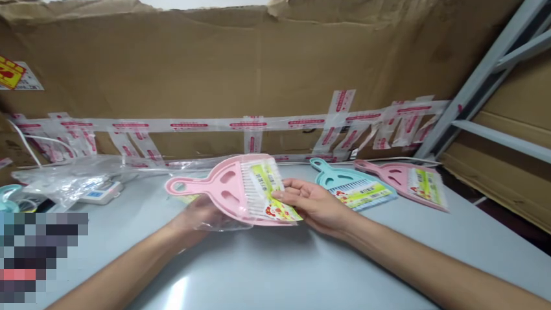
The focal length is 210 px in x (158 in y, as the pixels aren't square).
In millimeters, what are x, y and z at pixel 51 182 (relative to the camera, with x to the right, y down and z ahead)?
(-505, 83, 397)

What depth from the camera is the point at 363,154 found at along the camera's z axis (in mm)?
648

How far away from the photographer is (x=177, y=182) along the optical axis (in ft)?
1.028

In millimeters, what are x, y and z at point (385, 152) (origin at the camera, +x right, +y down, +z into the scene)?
(310, -12, 656)

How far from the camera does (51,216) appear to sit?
34.5 centimetres

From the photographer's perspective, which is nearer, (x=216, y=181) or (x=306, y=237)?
(x=216, y=181)

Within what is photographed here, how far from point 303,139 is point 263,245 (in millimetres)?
322

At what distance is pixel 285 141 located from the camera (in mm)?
536

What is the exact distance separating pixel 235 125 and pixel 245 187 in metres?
0.194

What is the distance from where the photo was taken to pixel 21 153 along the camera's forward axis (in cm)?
43.4

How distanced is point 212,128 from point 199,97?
0.095m

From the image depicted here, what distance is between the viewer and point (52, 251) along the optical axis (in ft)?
1.168

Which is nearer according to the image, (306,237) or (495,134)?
(306,237)

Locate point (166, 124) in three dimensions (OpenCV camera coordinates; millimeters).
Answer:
(-244, -90, 424)

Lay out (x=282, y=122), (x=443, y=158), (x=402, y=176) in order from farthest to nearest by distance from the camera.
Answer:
(x=443, y=158), (x=402, y=176), (x=282, y=122)

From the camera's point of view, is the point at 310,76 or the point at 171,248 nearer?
the point at 171,248

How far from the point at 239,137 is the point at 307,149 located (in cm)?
20.0

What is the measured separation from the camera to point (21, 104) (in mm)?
352

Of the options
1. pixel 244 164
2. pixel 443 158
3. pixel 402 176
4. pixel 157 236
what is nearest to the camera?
pixel 157 236

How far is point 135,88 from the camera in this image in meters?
0.349

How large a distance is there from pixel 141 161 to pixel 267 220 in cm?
42.3

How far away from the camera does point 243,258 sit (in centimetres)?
35.2

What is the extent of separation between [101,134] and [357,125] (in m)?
0.611
